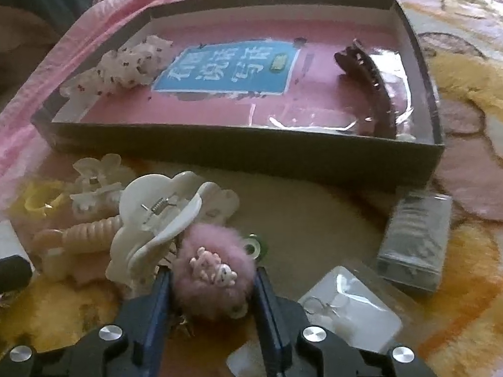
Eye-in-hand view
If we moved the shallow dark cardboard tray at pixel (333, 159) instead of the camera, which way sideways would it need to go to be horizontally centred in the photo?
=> Left.
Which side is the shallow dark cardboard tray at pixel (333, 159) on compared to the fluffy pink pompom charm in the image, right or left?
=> Right.
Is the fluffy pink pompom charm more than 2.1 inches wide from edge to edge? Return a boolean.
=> False
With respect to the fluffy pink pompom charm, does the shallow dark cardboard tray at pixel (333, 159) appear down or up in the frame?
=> Up.
